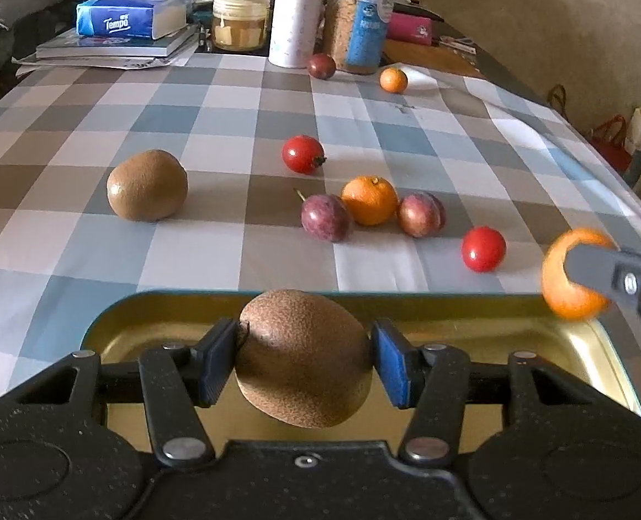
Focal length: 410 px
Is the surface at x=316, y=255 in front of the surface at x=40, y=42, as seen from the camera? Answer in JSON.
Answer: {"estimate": true}
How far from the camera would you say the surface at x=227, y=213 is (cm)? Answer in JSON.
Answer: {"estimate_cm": 30.0}
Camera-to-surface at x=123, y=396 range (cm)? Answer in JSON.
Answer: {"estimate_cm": 9.1}
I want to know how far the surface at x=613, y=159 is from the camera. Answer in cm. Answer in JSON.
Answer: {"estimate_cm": 181.4}
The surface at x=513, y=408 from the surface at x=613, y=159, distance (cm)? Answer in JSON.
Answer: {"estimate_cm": 242.2}
